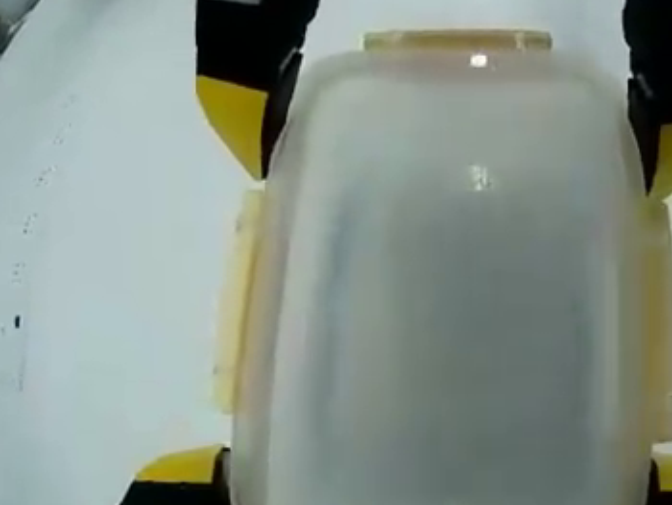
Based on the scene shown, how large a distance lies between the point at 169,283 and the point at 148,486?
14.2cm

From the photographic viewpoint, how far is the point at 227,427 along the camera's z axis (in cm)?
17.5

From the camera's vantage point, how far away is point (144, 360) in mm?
201

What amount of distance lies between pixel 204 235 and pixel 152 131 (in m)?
0.10

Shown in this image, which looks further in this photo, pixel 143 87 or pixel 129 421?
pixel 143 87

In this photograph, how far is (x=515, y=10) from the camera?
0.20 meters

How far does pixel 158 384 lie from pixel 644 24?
23.9 cm

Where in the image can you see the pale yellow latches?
(237, 302)

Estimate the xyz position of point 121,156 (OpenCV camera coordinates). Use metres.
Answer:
(-0.157, -0.067, 0.257)

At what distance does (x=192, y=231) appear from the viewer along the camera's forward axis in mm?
212

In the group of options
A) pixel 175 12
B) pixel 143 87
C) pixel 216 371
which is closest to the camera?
pixel 216 371

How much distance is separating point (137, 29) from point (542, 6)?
35.4cm

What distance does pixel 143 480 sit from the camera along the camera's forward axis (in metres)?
0.08

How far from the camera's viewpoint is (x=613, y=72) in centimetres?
16.6

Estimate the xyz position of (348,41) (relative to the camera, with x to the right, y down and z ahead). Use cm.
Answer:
(0.1, -12.5, 22.1)

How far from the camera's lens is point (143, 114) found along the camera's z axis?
0.26 metres

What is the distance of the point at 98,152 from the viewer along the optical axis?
271 millimetres

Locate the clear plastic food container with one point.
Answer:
[446,350]

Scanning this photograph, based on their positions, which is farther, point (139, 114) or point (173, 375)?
point (139, 114)
